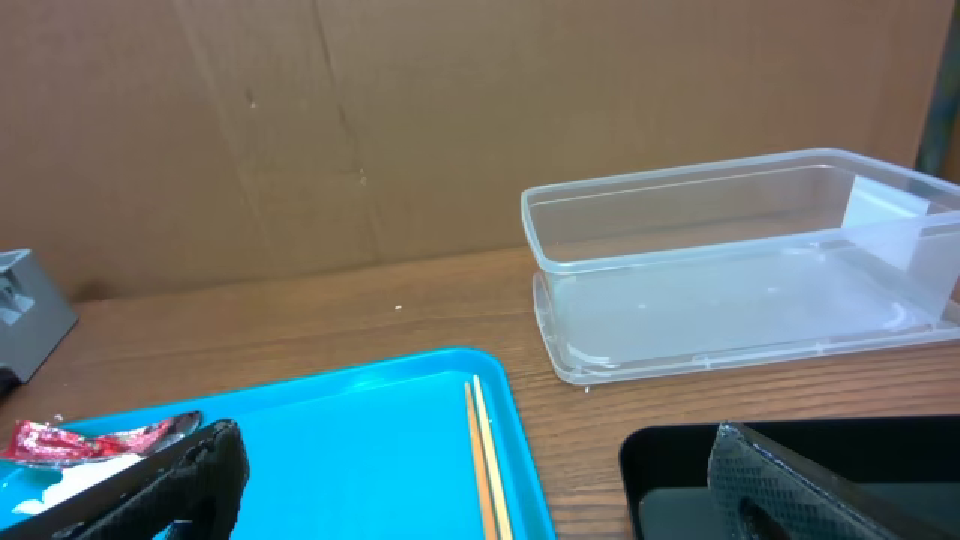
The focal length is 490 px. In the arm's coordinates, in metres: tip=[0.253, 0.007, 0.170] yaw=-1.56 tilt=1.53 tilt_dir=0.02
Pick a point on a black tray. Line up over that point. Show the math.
Black tray: pixel (894, 455)
Spot straight below the gripper: below the picture
Gap right in the picture ≈ 0.201 m
Gap up in the picture ≈ 0.117 m
Picture right, in the arm's axes = (cos(yaw), sin(yaw)) = (cos(-1.56), sin(-1.56)) = (0.011, -1.000)
Picture up, in the arm's axes = (-sin(yaw), cos(yaw)) = (1.000, 0.011)
Move = gap right × picture right + gap up × picture up = 0.201 × (0.011, -1.000) + 0.117 × (1.000, 0.011) = (0.119, -0.200) m
Target = tip + move = (0.253, 0.007) + (0.119, -0.200) = (0.372, -0.193) m
Length of the move = √(0.119² + (-0.200)²) = 0.233 m
Lined up already (within 0.02 m)? 0.233 ≥ 0.02, so no
